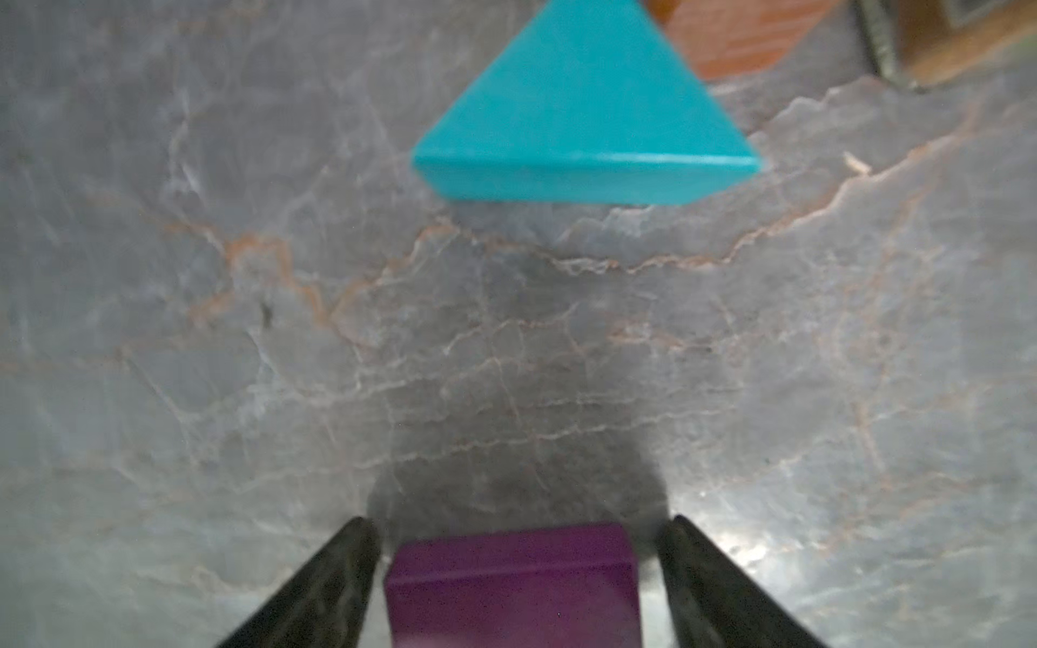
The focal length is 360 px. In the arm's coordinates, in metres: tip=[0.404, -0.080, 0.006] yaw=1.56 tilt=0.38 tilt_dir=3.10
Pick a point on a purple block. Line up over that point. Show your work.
Purple block: at (510, 582)
Going straight down, the gripper lands at: (515, 533)
Gap right in the image: about -0.001 m
Gap up in the image: about -0.003 m
Image right, in the arm's axes = (cos(yaw), sin(yaw)) = (cos(1.56), sin(1.56)) = (0.011, 1.000)
Image up, in the arm's axes = (-sin(yaw), cos(yaw)) = (-1.000, 0.011)
Move = gap right * image right + gap up * image up = -0.001 * (0.011, 1.000) + (-0.003) * (-1.000, 0.011) = (0.003, -0.001) m
Target = tip + move = (0.404, -0.080) + (0.003, -0.001) = (0.407, -0.081) m
Distance to move = sqrt(0.003^2 + (-0.001)^2) = 0.003 m
Lined up to begin with (within 0.02 m)? 0.003 < 0.02, so yes
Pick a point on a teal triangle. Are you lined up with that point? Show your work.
Teal triangle: at (583, 112)
Going straight down, the gripper lands at: (515, 533)
Gap right in the image: about 0.011 m
Gap up in the image: about 0.086 m
Image right, in the arm's axes = (cos(yaw), sin(yaw)) = (cos(1.56), sin(1.56)) = (0.011, 1.000)
Image up, in the arm's axes = (-sin(yaw), cos(yaw)) = (-1.000, 0.011)
Move = gap right * image right + gap up * image up = 0.011 * (0.011, 1.000) + 0.086 * (-1.000, 0.011) = (-0.086, 0.012) m
Target = tip + move = (0.404, -0.080) + (-0.086, 0.012) = (0.318, -0.068) m
Distance to move = sqrt((-0.086)^2 + 0.012^2) = 0.087 m
Lined up (within 0.02 m)? 0.087 >= 0.02, so no
